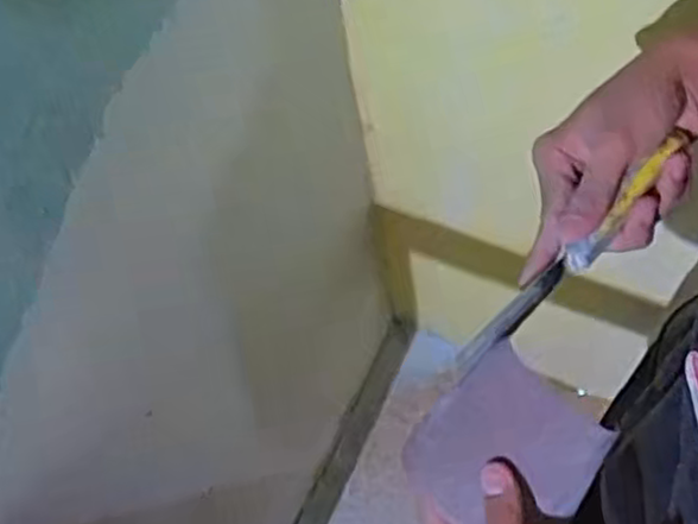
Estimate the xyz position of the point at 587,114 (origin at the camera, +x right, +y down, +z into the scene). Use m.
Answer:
(0.136, -0.084, 0.460)

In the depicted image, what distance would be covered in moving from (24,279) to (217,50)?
363 millimetres

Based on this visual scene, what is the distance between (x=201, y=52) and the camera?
0.819 m

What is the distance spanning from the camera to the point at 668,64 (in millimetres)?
444

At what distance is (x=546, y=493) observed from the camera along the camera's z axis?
0.442m

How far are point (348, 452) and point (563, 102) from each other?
81.3cm

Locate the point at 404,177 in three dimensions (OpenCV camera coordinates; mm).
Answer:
(69, -103, 1011)

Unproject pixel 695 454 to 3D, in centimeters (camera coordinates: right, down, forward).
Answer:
(17.0, 9.4, 39.9)

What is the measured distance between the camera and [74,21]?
19.98 inches

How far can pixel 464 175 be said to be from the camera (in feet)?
3.195

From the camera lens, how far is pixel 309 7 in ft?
2.701

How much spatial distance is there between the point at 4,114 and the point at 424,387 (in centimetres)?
108.3

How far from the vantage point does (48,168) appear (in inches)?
20.66

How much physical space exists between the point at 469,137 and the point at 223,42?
282mm

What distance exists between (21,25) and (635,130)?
0.335 metres

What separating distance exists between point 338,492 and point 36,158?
3.406 feet

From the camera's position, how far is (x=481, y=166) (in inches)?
37.52

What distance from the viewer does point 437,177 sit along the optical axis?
0.993 metres
